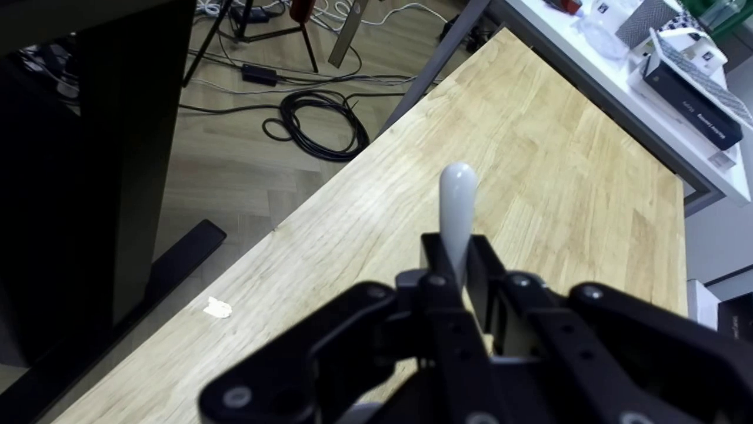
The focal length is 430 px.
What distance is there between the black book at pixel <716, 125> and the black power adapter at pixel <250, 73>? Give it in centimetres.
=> 130 cm
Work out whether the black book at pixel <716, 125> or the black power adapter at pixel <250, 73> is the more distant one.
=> the black power adapter
